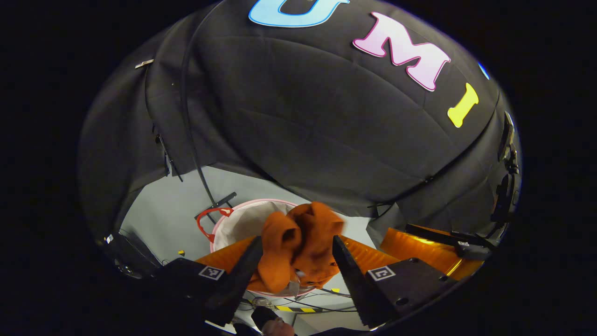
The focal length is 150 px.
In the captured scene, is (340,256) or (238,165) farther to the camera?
(238,165)

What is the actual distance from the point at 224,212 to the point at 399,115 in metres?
0.718

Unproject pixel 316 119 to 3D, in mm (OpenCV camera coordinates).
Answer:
(73, -229, 548)

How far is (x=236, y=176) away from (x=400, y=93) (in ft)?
3.707

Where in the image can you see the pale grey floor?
(163, 214)

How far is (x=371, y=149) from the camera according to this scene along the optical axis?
0.590 meters

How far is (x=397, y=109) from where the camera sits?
16.13 inches

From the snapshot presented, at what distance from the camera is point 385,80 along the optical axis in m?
0.346

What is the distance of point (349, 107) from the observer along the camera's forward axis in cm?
47.1

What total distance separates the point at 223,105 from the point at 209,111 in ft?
0.334

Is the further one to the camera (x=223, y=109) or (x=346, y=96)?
(x=223, y=109)

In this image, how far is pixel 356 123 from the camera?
0.507 meters

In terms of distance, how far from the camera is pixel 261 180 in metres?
1.084

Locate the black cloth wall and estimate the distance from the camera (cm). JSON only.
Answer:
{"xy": [326, 130], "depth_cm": 57.6}

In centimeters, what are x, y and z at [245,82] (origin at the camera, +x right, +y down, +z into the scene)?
(-19.7, -37.4, 43.9)

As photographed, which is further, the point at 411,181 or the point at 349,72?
the point at 411,181

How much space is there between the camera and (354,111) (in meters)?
0.475

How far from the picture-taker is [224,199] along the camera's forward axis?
2.995ft

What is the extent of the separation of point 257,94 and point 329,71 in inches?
11.19

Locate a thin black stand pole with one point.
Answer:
[186, 121]
